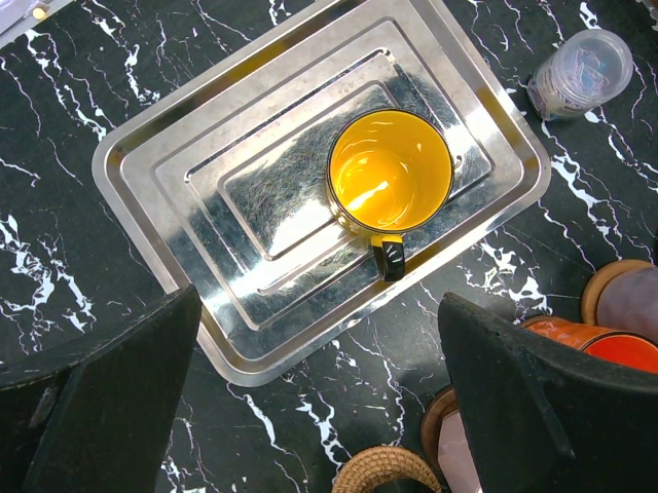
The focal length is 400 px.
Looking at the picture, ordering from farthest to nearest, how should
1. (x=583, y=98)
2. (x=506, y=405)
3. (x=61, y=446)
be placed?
1. (x=583, y=98)
2. (x=506, y=405)
3. (x=61, y=446)

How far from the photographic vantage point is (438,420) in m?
0.349

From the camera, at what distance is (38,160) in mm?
361

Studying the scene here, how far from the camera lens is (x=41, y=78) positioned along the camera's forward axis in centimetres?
36.4

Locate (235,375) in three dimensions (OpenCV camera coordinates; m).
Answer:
(-0.073, 0.108, 0.345)

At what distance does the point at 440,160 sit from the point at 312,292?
0.155m

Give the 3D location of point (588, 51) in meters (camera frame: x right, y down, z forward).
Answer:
(0.215, -0.159, 0.321)

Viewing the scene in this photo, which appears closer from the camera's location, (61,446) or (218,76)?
(61,446)

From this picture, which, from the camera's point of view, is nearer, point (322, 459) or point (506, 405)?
point (506, 405)

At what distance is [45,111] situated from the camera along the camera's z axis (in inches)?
14.29

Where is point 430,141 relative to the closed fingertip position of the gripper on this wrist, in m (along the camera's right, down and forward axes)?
(0.081, -0.097, 0.143)

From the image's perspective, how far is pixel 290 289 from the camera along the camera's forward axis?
359 mm

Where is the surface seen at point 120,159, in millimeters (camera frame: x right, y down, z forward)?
(-180, -80, 359)

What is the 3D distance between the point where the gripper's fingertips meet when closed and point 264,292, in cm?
21.5

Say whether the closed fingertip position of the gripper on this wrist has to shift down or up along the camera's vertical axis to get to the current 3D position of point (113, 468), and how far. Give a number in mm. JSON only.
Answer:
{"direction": "down", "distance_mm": 31}

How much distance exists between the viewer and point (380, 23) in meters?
0.371

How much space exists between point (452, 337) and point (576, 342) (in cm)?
20.2

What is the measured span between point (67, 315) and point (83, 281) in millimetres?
33

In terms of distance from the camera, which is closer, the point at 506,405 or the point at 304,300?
the point at 506,405

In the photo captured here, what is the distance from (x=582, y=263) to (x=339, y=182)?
0.234 meters

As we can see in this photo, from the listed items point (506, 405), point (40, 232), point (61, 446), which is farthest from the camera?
point (40, 232)

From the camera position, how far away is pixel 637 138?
0.371 metres

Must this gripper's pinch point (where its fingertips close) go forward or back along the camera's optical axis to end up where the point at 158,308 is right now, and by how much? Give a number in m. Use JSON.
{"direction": "back", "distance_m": 0.030}

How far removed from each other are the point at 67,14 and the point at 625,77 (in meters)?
0.486

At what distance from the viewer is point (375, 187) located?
1.176ft

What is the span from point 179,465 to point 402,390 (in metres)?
0.207

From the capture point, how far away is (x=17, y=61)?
0.365 metres
